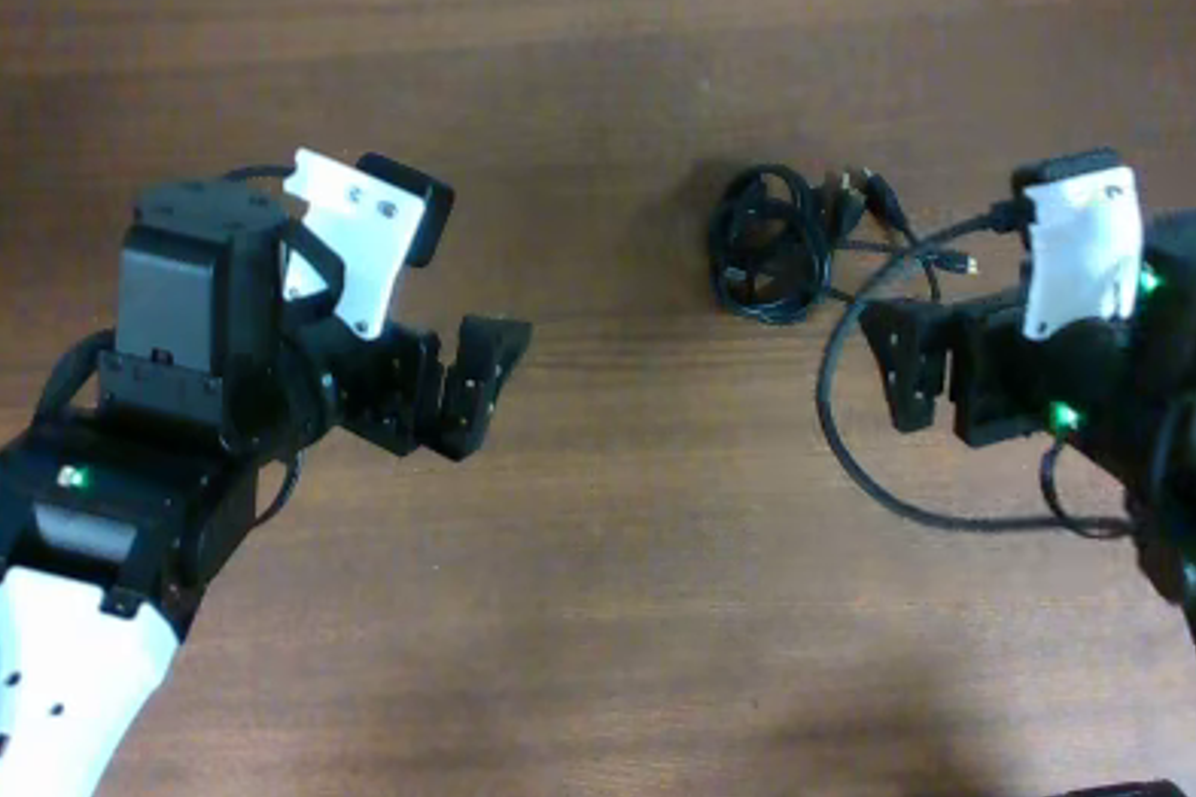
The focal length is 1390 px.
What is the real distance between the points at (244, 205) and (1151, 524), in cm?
36.9
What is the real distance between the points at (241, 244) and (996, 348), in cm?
34.0
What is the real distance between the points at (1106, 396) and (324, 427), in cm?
33.9
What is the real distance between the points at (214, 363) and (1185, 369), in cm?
37.7
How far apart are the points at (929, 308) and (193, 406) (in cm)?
33.5
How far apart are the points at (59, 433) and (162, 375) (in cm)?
4.3
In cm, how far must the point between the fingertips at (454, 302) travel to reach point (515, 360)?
5.5
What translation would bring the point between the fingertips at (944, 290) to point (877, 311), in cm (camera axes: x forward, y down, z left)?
-3.9, 1.3, 4.4
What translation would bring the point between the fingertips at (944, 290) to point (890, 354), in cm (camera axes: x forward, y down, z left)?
-3.8, 3.4, 3.8
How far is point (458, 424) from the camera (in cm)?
64.6
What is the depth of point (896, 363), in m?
0.70
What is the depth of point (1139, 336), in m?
0.56
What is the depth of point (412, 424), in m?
0.63
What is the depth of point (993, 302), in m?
0.65
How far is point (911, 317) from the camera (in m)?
0.64
